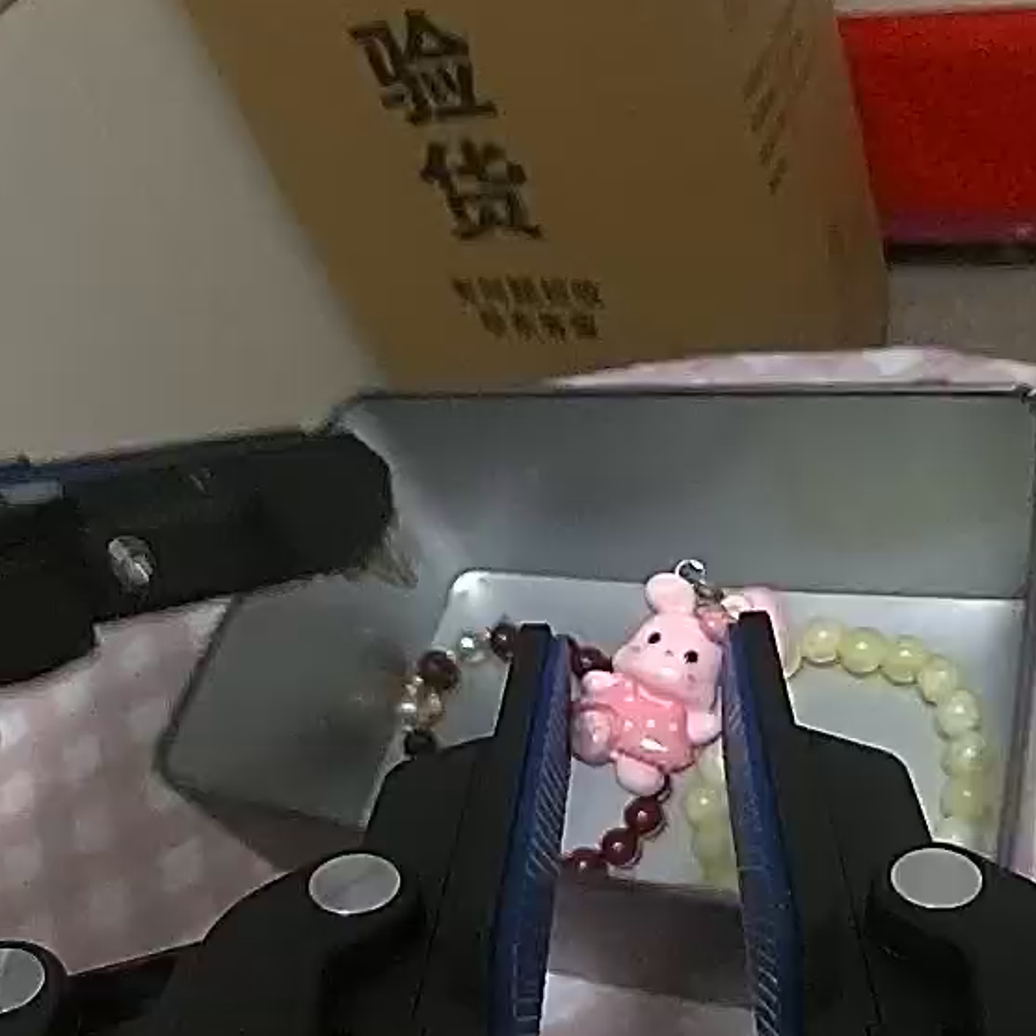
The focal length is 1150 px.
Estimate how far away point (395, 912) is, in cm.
7.6
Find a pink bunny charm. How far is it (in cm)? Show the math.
Pixel: (638, 718)
Edges: (618, 778), (702, 591)
Size in pixels = sqrt((702 - 618)^2 + (778 - 591)^2) = 205 px
Real size ≈ 2.4 cm
Depth = focal length * real size / size in pixels = 1150 * 2.4 / 205 = 13.5 cm
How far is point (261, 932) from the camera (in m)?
0.073
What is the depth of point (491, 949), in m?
0.076
